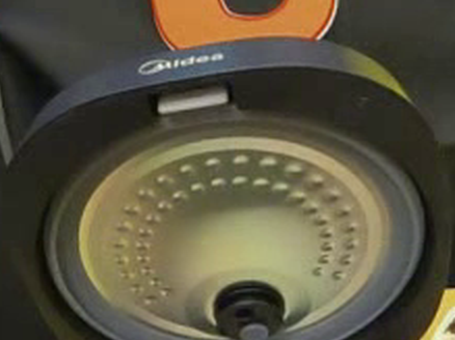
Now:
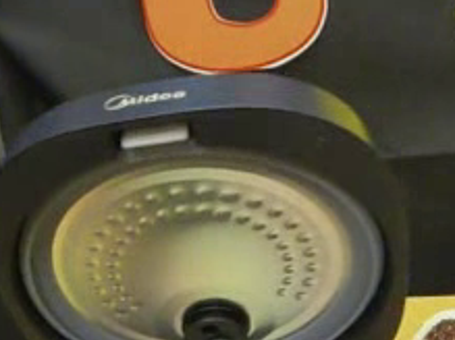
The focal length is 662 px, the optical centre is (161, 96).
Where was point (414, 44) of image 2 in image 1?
[424, 35]
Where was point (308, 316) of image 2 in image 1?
[345, 297]
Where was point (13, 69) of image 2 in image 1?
[20, 68]
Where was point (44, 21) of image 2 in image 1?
[51, 19]
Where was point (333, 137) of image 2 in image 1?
[378, 98]
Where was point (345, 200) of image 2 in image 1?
[389, 168]
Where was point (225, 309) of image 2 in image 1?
[259, 292]
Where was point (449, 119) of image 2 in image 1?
out of view
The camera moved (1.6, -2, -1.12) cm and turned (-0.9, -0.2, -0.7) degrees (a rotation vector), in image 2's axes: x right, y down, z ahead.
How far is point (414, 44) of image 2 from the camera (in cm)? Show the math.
Same point in image 1: (424, 35)
Lens distortion: too large to triangulate
Estimated depth ≈ 77.9 cm
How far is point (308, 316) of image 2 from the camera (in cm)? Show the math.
Same point in image 1: (345, 297)
Lens distortion: too large to triangulate
Estimated depth ≈ 34.0 cm
